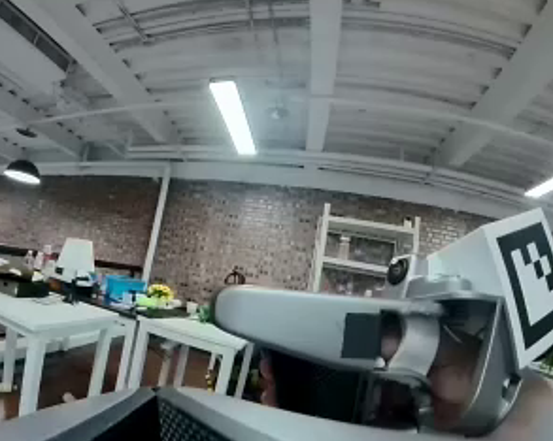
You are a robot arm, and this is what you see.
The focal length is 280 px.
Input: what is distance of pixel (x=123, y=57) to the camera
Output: 235.9 cm.
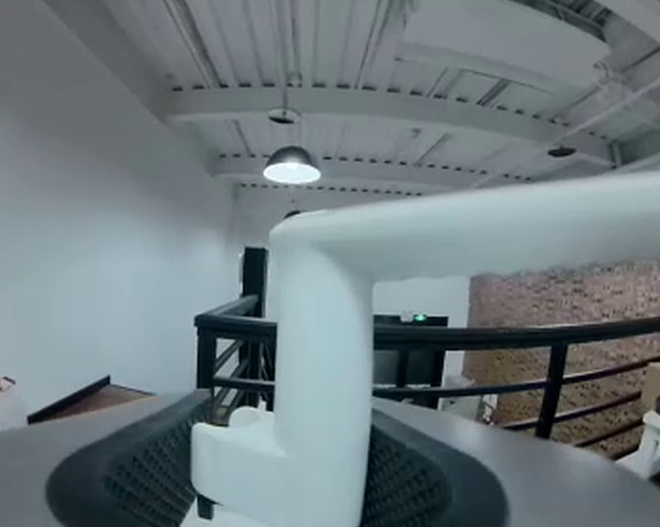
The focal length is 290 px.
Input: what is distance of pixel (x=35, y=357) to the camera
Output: 119.1 cm.
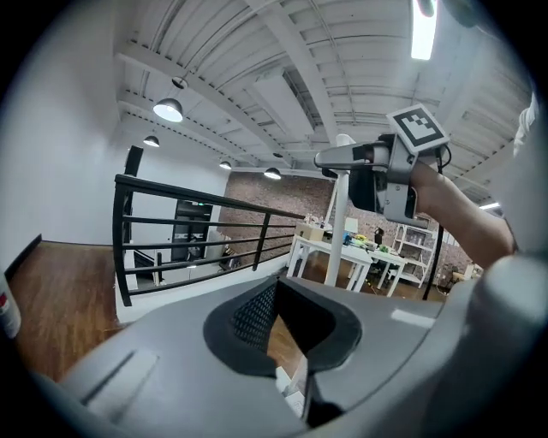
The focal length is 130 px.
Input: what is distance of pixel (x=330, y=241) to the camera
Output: 141.7 cm.
